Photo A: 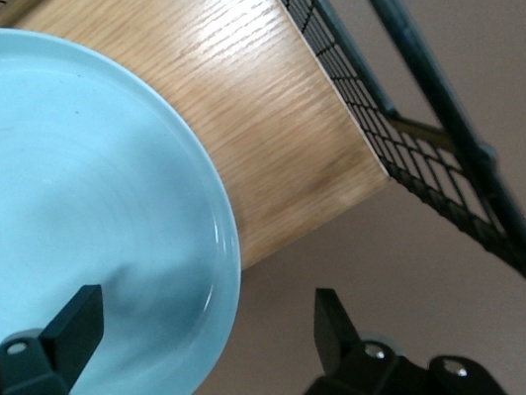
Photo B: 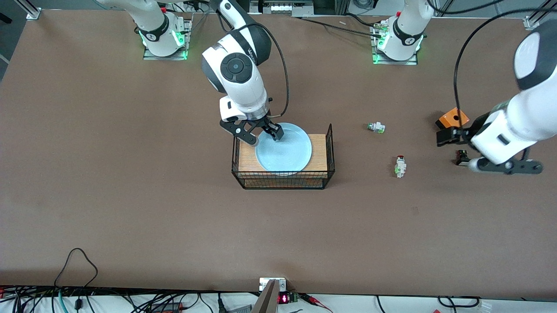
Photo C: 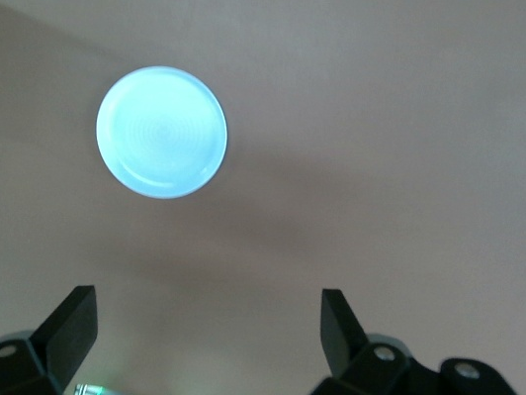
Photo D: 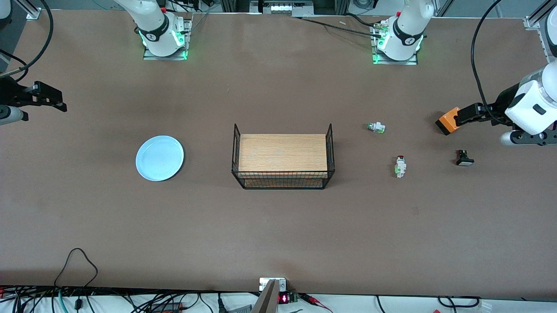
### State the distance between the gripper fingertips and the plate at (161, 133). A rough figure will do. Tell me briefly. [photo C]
Close to 42 cm.

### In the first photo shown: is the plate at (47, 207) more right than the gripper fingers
no

